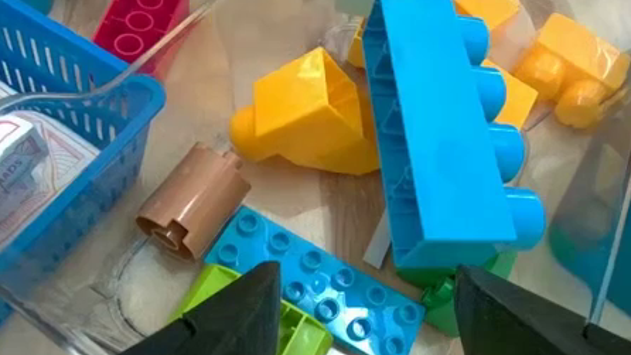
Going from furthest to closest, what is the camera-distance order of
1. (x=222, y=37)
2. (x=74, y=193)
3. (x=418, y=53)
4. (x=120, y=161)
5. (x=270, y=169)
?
(x=222, y=37), (x=270, y=169), (x=418, y=53), (x=120, y=161), (x=74, y=193)

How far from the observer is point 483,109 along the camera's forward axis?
20.8 cm

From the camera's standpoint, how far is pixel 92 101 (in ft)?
0.618

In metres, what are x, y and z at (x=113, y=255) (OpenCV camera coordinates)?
(-0.088, 0.034, 0.200)

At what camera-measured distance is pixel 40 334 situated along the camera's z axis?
0.179m

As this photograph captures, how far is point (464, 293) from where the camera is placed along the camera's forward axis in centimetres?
9.7

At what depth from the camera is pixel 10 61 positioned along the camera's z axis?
205mm

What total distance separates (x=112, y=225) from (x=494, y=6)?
256 millimetres

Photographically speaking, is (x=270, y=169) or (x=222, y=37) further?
(x=222, y=37)

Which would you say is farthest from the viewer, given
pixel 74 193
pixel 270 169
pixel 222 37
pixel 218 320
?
pixel 222 37

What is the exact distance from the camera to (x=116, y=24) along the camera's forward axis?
9.23 inches

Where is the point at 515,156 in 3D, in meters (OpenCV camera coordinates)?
(0.085, -0.009, 0.194)

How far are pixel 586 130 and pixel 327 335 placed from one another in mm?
222

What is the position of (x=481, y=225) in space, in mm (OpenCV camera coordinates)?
(62, 18, 168)

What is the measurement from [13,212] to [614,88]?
0.323 meters

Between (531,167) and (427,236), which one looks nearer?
(427,236)

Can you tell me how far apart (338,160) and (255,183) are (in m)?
0.043

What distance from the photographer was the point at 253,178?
0.762 ft

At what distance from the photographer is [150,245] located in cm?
20.5

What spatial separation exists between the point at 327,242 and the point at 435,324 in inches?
2.50

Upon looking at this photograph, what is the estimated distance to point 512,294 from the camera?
0.084m

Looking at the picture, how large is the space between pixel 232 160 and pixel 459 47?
0.115m

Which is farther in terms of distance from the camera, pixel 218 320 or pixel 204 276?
pixel 204 276
